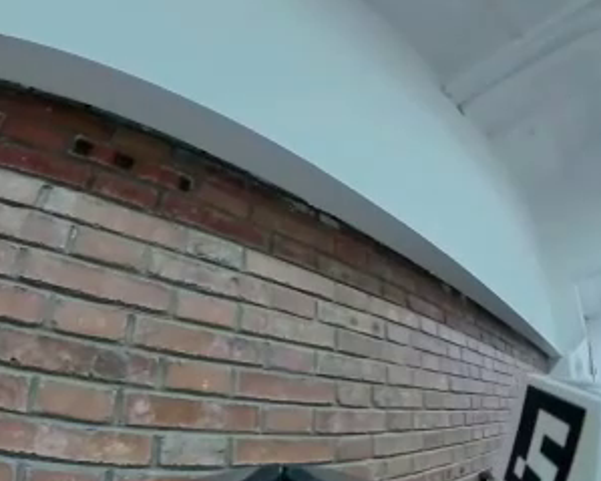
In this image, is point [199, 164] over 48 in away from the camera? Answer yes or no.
no
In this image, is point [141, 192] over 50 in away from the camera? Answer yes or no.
no
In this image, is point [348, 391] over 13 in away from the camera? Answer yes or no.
yes
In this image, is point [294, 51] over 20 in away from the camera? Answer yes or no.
yes
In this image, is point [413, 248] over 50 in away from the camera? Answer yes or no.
no
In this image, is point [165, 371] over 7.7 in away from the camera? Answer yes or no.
yes
